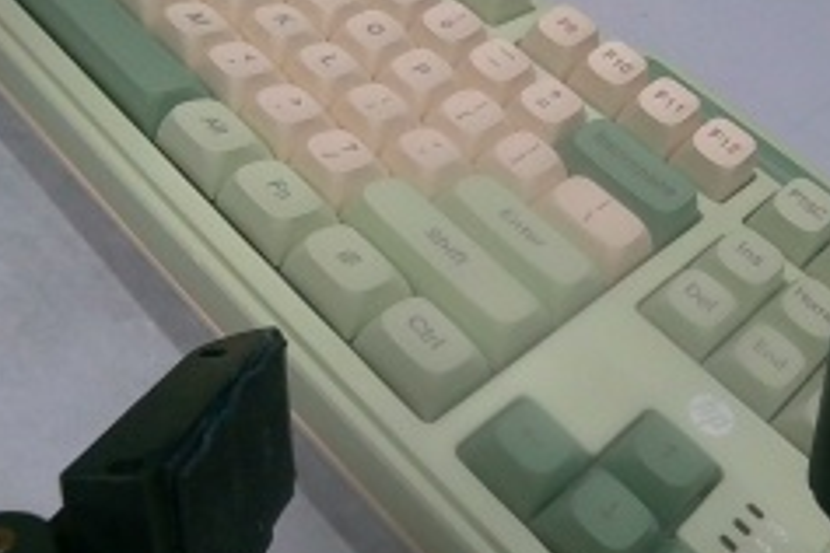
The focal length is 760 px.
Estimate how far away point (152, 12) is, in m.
0.19
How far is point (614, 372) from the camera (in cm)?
16.1
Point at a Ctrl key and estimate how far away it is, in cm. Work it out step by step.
Location: (415, 344)
Edge pixels: (382, 311), (460, 397)
Size in pixels = sqrt((460 - 382)**2 + (397 - 311)**2) = 116 px
True size ~ 2.3 cm
Distance from the camera = focal length * true size / size in pixels = 760 * 2.3 / 116 = 15.1 cm
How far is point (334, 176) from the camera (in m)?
0.17
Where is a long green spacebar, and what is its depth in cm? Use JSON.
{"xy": [92, 29], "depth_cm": 18.0}
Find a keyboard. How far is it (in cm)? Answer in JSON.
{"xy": [415, 173], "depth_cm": 17.6}
